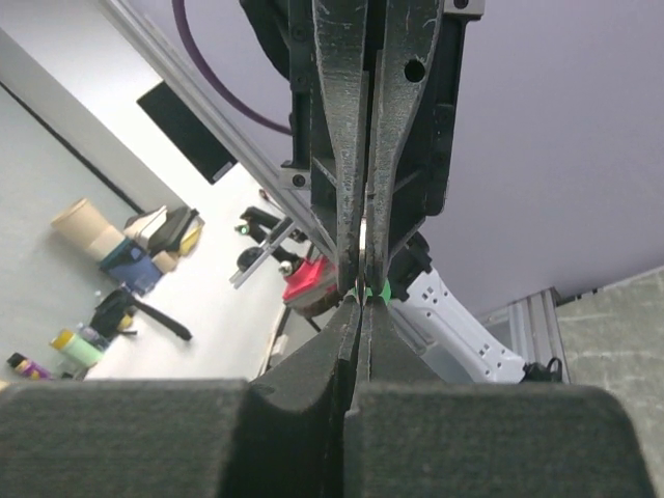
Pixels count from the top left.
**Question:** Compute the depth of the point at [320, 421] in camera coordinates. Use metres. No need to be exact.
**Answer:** About 0.05 m

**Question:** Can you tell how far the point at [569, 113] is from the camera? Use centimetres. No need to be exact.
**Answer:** About 64 cm

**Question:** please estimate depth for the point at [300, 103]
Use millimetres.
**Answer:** About 202 mm

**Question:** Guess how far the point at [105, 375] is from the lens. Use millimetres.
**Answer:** About 2372 mm

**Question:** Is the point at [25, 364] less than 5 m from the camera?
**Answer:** Yes

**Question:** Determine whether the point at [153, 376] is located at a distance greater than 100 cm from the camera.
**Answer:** Yes

